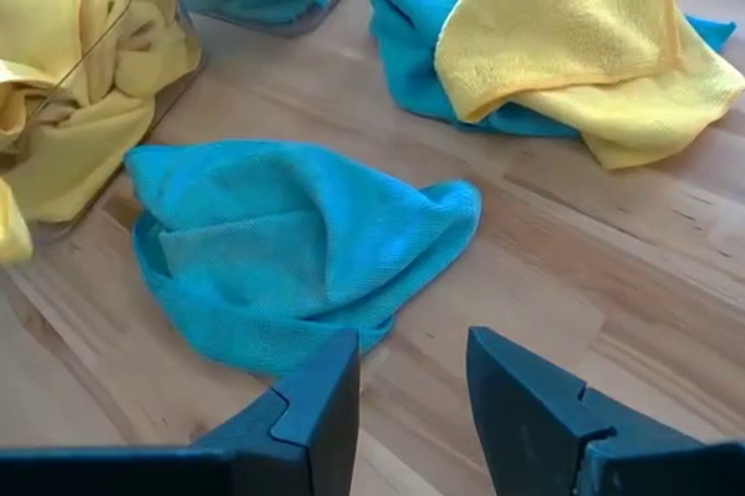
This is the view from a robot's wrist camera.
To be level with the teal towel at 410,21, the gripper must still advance 27cm.
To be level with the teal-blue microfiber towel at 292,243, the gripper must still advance 20cm.
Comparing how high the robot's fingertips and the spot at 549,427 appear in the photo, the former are higher.
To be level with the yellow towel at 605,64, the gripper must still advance 21cm.
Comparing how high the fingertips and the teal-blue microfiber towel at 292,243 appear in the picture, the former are lower.
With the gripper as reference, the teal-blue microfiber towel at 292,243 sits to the left.
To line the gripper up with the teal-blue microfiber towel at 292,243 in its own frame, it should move 6cm to the left and 4cm down.
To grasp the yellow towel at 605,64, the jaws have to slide right.
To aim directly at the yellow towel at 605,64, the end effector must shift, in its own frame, up.
